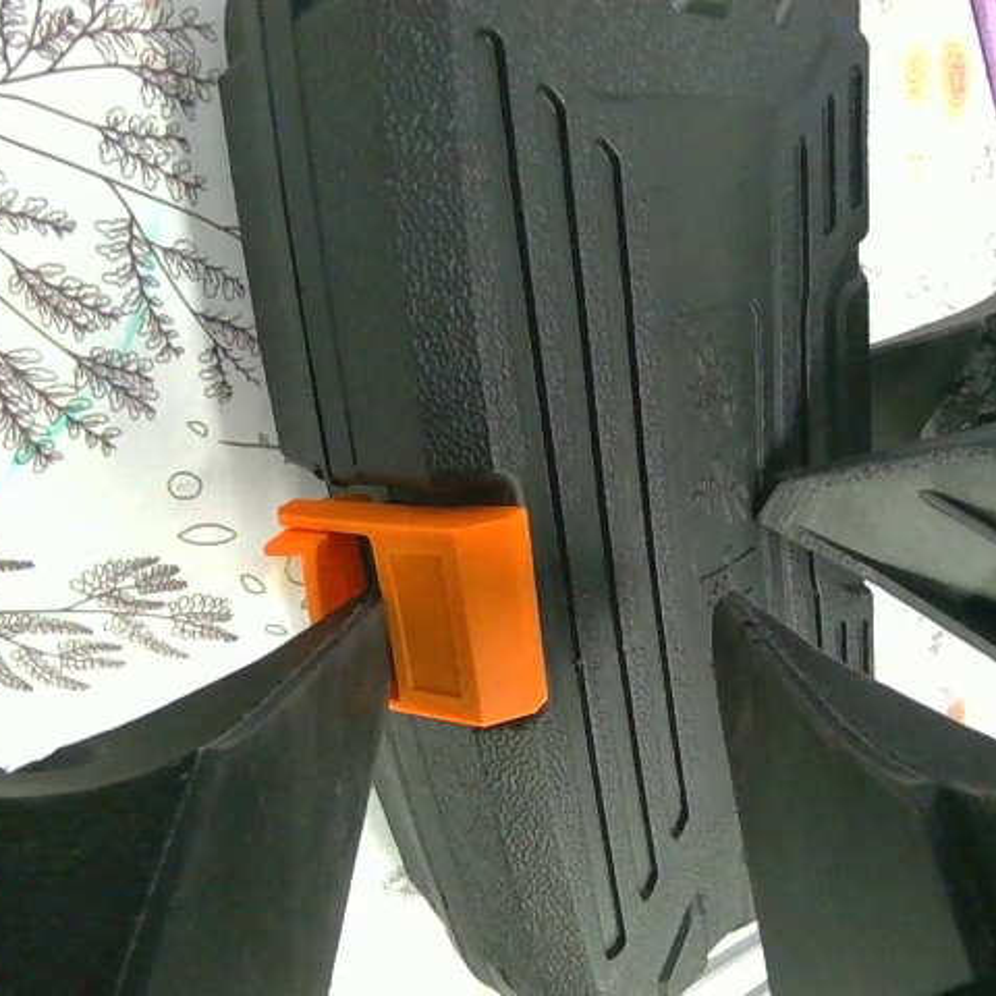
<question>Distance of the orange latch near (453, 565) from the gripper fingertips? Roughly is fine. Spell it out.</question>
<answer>Thirty millimetres</answer>
